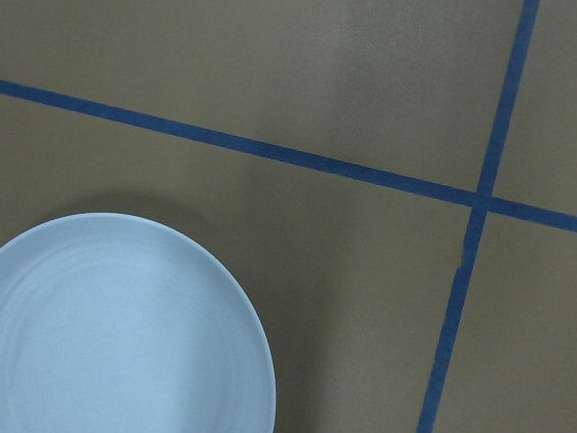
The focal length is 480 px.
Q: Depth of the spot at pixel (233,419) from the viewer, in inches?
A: Around 12.4 in.
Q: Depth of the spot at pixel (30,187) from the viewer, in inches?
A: Around 13.4 in.
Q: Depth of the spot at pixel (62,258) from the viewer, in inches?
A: Around 12.7 in.
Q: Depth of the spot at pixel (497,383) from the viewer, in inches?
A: Around 12.2 in.
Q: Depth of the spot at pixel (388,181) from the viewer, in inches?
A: Around 12.5 in.
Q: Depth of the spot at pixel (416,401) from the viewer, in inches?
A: Around 12.3 in.
